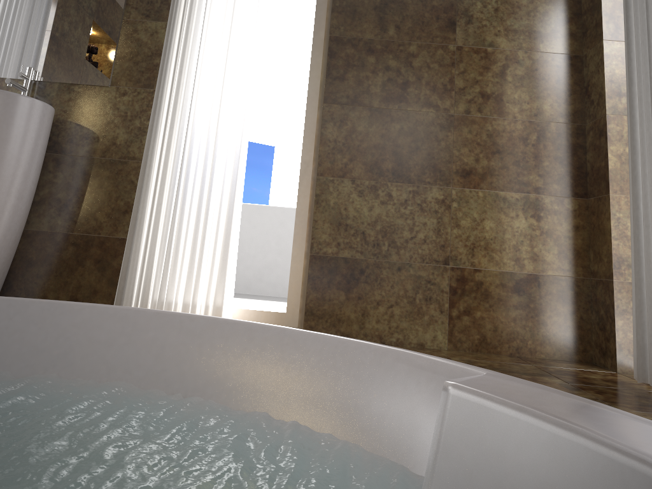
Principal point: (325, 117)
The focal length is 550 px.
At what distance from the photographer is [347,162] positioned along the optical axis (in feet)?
8.55

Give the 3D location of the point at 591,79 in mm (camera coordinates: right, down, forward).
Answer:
(1269, -181, 2626)

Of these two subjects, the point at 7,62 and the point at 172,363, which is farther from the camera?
the point at 7,62

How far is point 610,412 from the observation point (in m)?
0.61

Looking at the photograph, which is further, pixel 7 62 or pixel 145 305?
pixel 7 62

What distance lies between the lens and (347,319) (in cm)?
243

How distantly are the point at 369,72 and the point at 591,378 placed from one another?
1.57 meters

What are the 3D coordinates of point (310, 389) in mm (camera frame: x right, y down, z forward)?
(-27, 465, 940)

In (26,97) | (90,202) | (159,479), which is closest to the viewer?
(159,479)

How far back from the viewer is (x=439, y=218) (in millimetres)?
2542

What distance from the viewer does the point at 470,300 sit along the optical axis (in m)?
2.45

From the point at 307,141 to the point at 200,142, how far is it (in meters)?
0.52

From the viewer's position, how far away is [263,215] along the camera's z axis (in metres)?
5.09

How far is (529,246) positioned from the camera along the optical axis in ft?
8.24

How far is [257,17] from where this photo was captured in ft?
9.10

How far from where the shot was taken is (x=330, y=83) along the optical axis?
8.86ft

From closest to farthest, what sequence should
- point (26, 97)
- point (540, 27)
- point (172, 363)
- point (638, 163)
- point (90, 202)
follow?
1. point (172, 363)
2. point (638, 163)
3. point (26, 97)
4. point (90, 202)
5. point (540, 27)

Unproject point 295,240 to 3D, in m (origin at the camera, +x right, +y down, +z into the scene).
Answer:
(-0.15, 0.58, 2.62)

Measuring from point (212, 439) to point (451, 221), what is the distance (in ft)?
6.20

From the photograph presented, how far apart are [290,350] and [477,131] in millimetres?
1845

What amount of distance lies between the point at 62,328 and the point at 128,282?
1.35 m

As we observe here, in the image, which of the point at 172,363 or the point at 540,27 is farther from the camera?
the point at 540,27

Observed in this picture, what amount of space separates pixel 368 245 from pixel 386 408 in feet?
5.50
